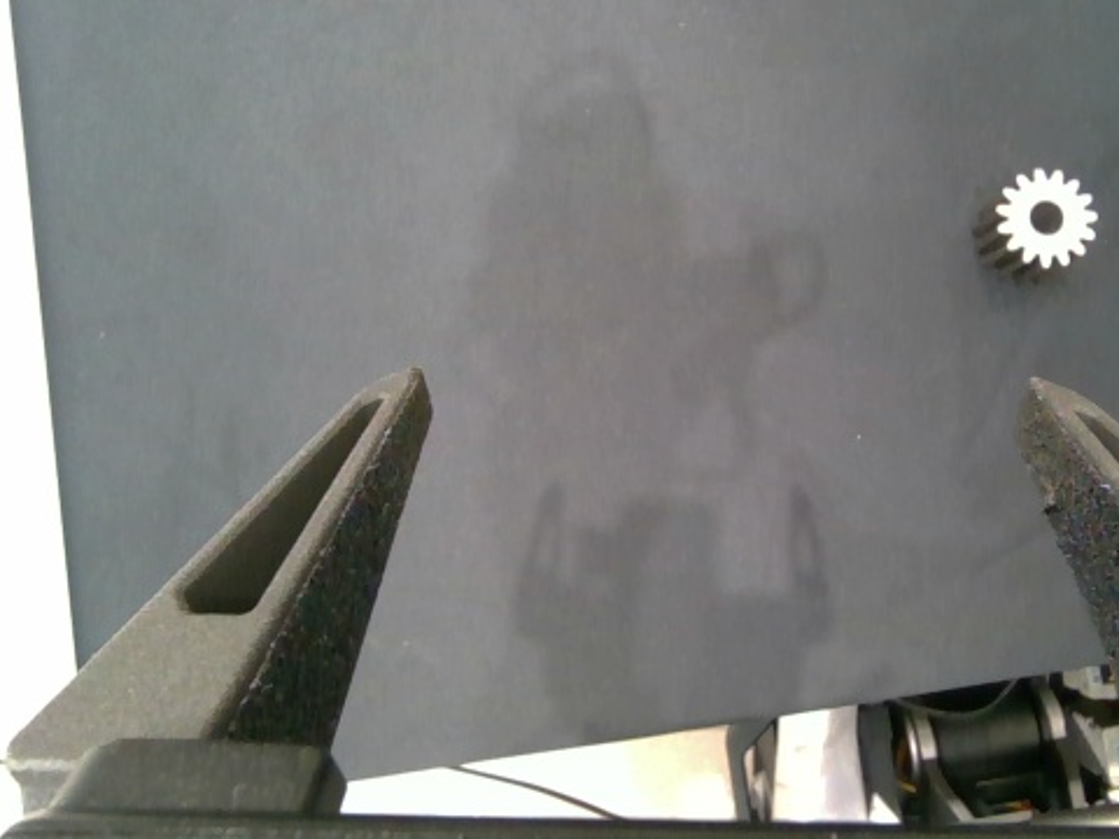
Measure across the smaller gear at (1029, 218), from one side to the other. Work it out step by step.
Real span ≈ 4.0 cm
Opposite edges: (1003, 192), (1070, 260)
Span in the image = √((1070 - 1003)² + (260 - 192)²) = 95 px
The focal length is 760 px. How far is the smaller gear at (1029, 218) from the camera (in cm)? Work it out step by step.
Distance from the camera = focal length · real span / span in the image = 760 · 4.0 / 95 = 32.0 cm
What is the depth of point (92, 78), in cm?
34.2
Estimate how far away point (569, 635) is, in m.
0.329
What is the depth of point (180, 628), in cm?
7.4
